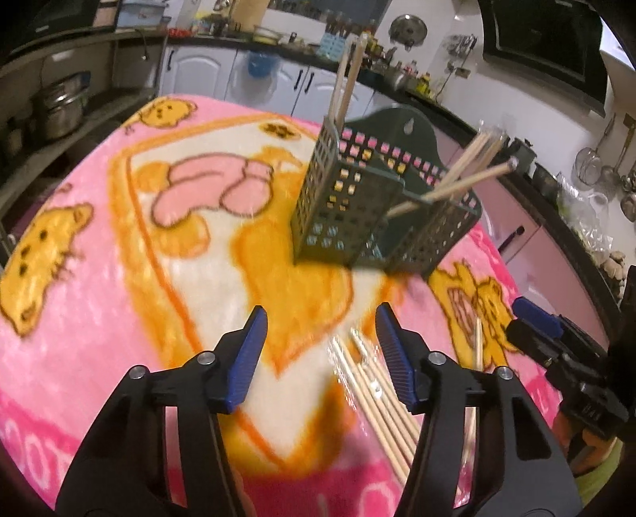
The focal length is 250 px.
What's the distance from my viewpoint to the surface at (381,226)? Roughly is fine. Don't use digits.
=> Two hundred twenty-five millimetres.
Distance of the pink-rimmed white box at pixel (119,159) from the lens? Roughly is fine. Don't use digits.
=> Can't see any pink-rimmed white box.
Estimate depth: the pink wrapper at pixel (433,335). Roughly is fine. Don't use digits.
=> Not found.
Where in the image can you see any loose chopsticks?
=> (372,392)
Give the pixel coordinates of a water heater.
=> Not in view.
